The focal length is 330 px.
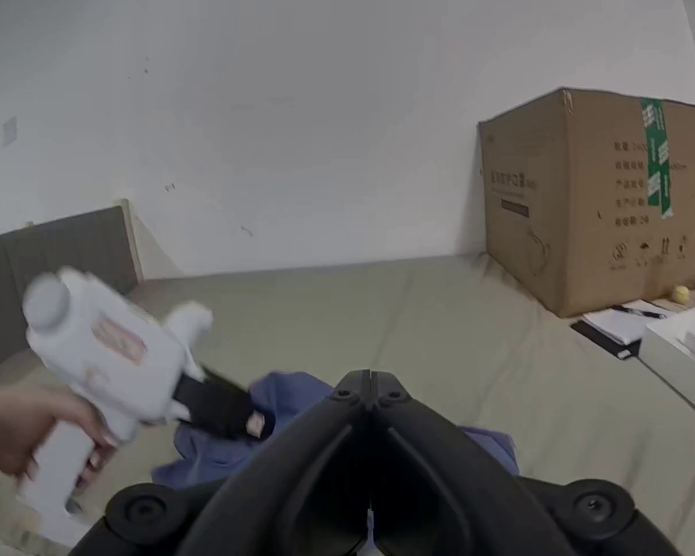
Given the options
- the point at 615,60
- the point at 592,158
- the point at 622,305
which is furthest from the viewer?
the point at 615,60

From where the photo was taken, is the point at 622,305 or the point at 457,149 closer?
the point at 622,305

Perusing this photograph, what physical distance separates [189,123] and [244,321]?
884 mm

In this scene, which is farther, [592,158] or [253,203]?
[253,203]

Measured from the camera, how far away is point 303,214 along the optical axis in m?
1.213

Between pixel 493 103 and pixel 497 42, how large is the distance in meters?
0.257

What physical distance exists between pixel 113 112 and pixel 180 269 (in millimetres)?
819

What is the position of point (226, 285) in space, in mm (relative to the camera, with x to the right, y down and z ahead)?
(-437, 35, 1130)

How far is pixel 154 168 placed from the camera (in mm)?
1201

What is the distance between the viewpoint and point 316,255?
1258 millimetres

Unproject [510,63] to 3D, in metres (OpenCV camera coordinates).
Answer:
(0.621, -0.806, 0.947)

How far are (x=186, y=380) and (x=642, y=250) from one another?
864 mm

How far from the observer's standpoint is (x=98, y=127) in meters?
1.156

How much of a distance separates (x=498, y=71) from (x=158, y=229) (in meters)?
1.556

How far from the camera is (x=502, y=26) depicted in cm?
89.8

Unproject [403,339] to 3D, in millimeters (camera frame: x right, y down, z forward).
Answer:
(111, 126, 646)

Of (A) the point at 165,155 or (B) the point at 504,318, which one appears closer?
(B) the point at 504,318

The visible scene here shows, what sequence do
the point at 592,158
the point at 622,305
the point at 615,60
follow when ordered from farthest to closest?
the point at 615,60, the point at 622,305, the point at 592,158

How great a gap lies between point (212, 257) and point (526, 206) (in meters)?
1.178

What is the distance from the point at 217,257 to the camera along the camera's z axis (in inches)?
51.10

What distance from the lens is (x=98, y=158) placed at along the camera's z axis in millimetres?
1204

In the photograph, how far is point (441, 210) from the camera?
116.3cm

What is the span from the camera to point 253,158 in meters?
1.160
